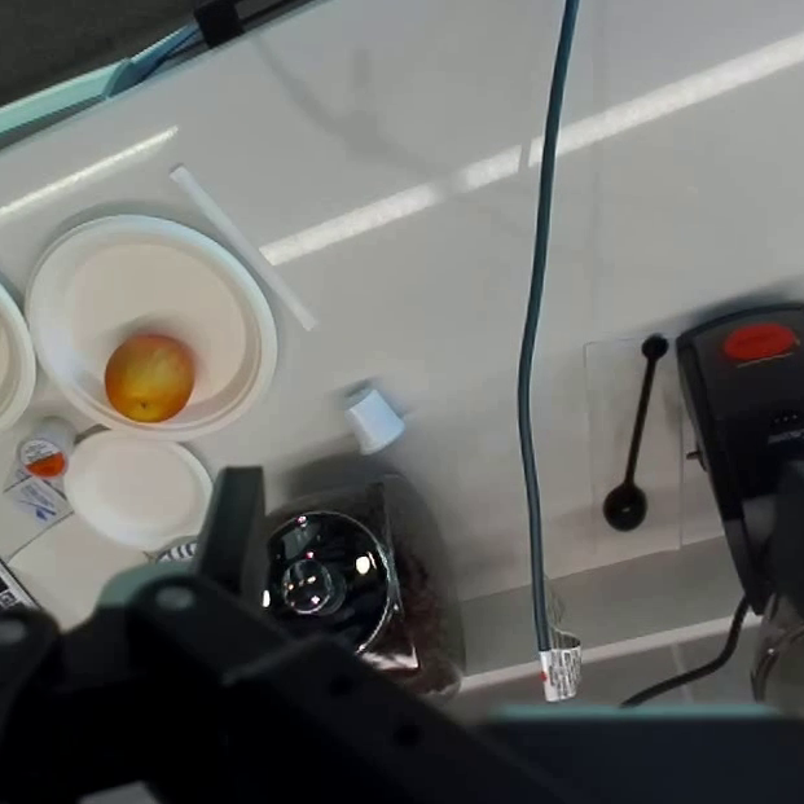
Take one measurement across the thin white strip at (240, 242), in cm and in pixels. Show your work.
True size ≈ 17.8 cm
Endpoints: (174, 168), (315, 325)
Size in pixels = √((315 − 174)² + (325 − 168)²) = 211 px
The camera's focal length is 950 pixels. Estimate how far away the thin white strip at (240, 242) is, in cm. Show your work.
Depth = focal length × true size / size in pixels = 950 × 17.8 / 211 = 80.1 cm
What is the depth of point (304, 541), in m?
0.799
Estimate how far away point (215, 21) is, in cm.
79.5
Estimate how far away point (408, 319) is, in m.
0.821
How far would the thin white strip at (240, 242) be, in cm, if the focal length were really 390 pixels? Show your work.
Depth = focal length × true size / size in pixels = 390 × 17.8 / 211 = 32.9 cm
